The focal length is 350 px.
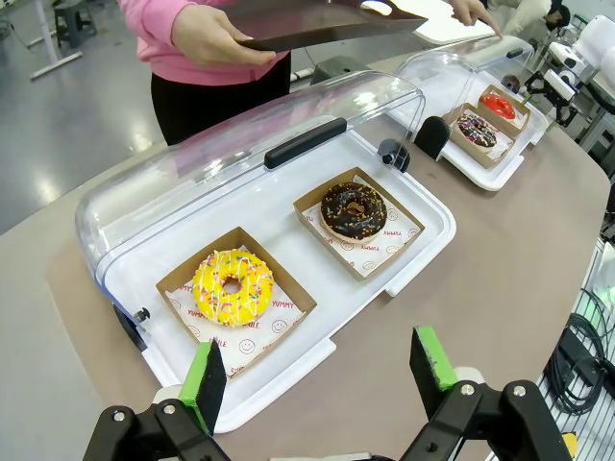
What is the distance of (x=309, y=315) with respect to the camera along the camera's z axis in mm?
415

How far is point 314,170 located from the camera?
0.541 metres

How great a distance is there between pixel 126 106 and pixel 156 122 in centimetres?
31.6

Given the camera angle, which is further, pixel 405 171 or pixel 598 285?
pixel 598 285

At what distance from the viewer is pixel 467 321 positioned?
44.3 cm

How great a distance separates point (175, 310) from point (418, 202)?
37.9 centimetres

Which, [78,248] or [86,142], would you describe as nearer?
[78,248]

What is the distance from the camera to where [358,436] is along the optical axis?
0.350m

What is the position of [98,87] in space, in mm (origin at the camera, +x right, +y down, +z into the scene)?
(-1495, -1059, 2020)

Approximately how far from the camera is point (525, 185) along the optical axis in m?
0.614

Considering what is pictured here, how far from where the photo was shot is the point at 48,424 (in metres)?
0.310

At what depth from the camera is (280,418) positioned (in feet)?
1.155

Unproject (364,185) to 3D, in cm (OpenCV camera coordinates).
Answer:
(8.6, -7.4, 51.0)

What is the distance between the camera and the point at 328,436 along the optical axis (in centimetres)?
34.7

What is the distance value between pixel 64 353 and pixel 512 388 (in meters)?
0.481

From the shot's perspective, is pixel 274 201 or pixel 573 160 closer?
pixel 274 201

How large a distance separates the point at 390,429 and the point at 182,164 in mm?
365

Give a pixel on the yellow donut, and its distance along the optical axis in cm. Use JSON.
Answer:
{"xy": [233, 286], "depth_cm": 40.5}
